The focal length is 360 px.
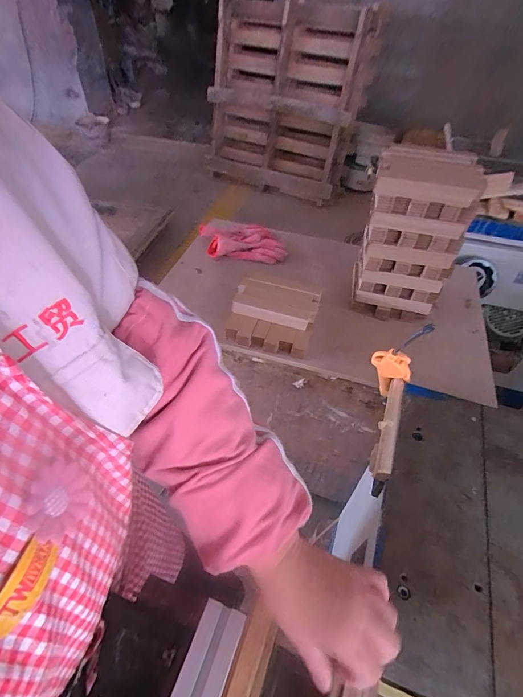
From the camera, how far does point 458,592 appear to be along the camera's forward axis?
383 mm

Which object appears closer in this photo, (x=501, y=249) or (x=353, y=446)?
(x=353, y=446)

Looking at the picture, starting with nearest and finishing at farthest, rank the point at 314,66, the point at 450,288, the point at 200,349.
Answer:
the point at 200,349
the point at 450,288
the point at 314,66

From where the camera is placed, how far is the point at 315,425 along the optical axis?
2.831ft

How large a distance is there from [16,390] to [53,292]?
5.3cm

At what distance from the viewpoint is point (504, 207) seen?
0.922 metres

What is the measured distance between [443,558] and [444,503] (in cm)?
6.4

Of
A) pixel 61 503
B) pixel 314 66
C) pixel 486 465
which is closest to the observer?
pixel 61 503

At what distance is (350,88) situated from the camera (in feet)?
7.462

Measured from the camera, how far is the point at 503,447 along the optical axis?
49.0 centimetres

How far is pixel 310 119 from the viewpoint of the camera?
2385 millimetres

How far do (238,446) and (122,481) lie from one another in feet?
0.330

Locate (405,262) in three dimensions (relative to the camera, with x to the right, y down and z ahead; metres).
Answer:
(0.281, -0.168, 0.698)

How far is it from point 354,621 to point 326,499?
0.907 metres

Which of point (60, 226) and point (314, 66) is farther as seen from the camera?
point (314, 66)

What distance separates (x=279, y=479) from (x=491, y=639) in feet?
0.907

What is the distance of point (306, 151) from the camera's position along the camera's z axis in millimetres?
2534

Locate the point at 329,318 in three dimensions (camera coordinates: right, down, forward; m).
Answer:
(0.155, -0.069, 0.822)

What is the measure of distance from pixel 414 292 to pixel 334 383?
249 millimetres

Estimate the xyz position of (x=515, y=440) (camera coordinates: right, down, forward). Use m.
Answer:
(0.353, 0.128, 0.496)

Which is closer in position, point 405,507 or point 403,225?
point 405,507

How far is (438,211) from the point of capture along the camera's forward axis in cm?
61.6

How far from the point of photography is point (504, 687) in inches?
13.16
